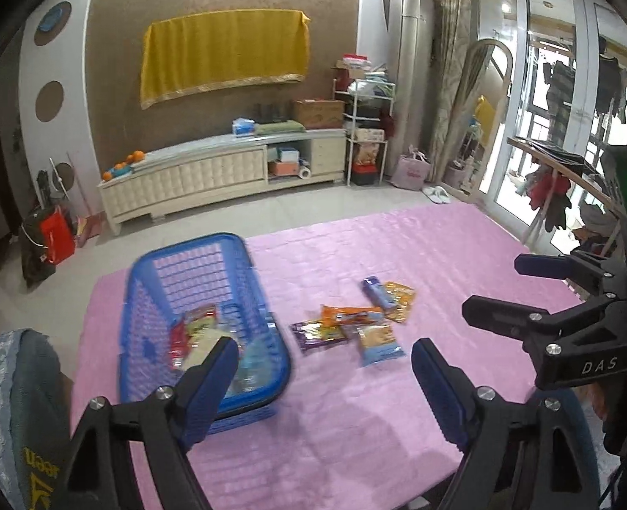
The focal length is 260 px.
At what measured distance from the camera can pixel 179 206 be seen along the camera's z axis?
1424mm

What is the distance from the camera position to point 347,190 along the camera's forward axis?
174.9 cm

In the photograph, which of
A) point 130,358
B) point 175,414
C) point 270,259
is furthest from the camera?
point 270,259

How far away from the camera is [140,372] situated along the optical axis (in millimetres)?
217

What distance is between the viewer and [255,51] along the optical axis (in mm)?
1237

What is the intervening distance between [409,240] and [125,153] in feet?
5.77

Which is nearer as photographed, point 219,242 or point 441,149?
point 219,242

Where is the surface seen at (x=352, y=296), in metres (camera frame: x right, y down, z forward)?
(0.067, 0.072, 0.445)

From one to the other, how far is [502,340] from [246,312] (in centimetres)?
44.8

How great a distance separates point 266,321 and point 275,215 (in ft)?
4.12

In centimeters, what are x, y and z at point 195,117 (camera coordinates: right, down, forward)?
(-76.2, -88.9, 138.2)

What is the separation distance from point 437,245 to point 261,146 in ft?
3.91

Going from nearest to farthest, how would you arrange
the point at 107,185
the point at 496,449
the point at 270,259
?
the point at 496,449 → the point at 270,259 → the point at 107,185

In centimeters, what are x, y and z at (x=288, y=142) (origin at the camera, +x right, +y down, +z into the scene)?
(-16.7, -72.8, 157.4)

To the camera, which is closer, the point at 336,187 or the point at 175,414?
the point at 175,414

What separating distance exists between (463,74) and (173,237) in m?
2.35

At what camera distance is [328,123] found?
1570mm

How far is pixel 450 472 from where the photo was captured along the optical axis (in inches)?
8.08

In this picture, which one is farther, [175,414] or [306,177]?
[306,177]

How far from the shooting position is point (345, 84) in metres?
1.52

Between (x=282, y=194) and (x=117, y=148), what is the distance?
121.6 centimetres

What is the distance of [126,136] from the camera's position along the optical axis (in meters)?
1.23

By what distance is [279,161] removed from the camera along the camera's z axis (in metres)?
1.58
